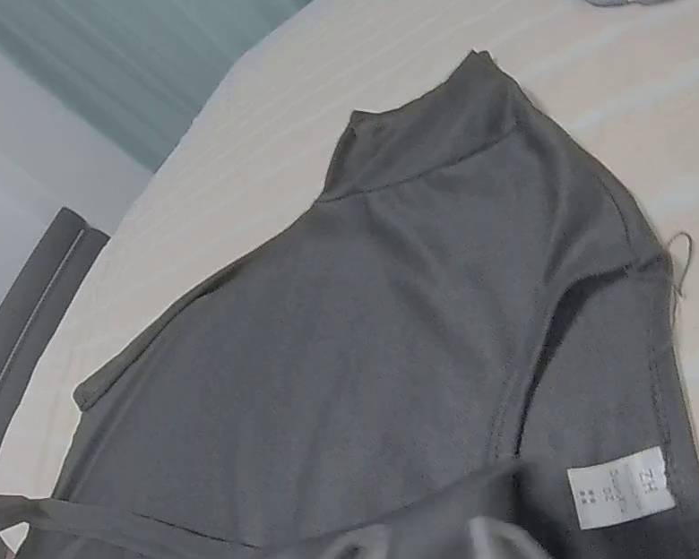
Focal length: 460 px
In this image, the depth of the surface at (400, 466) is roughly 18.8 centimetres.
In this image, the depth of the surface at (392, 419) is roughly 20.5 centimetres.
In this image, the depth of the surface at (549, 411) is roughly 15.7 centimetres.
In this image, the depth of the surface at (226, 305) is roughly 38.8 centimetres.
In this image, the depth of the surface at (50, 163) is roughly 216.0 centimetres.
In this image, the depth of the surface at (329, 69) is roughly 64.8 centimetres.
